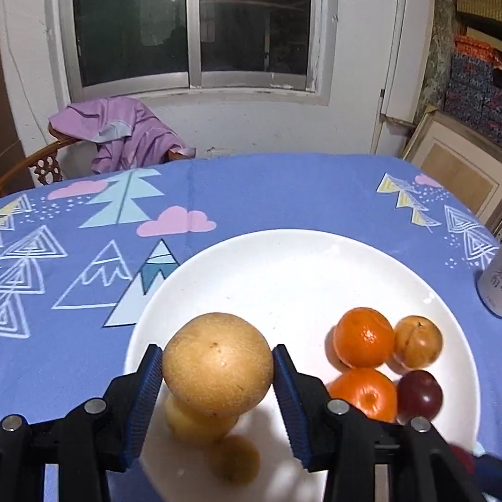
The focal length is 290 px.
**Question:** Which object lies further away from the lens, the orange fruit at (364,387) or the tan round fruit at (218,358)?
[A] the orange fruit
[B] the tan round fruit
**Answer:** [A]

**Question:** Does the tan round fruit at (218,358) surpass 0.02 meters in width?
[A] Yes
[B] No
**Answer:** [A]

